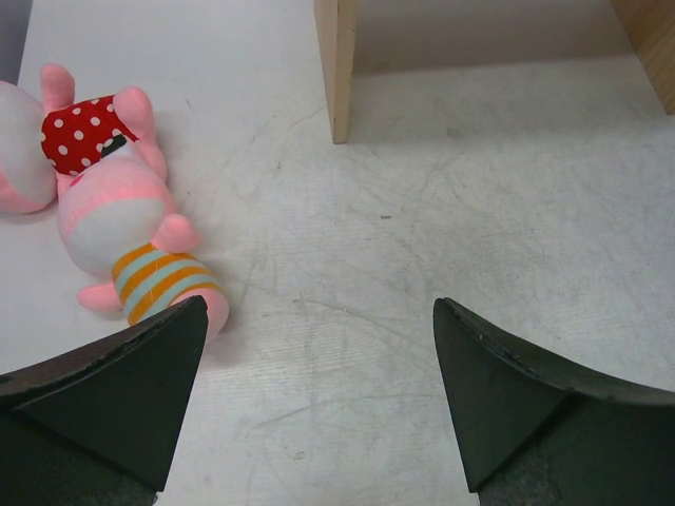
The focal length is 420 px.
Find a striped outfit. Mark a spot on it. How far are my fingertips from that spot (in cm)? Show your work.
Where the fingertips would meet: at (321, 305), depth: about 14.9 cm
Striped outfit: at (151, 278), depth: about 31.2 cm
Ahead = object depth - fingertip depth = 31.2 - 14.9 = 16.3 cm
Right of the fingertips: about -13.4 cm
Down from the fingertips: about -0.1 cm
Straight-line distance = sqrt(ahead^2 + right^2 + down^2) = sqrt(16.3^2 + (-13.4)^2 + (-0.1)^2) = 21.1 cm
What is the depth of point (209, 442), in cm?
34.0
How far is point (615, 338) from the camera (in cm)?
37.7
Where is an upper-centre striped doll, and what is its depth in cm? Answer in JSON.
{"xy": [122, 232], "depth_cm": 31.5}
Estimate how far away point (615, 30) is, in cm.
51.3
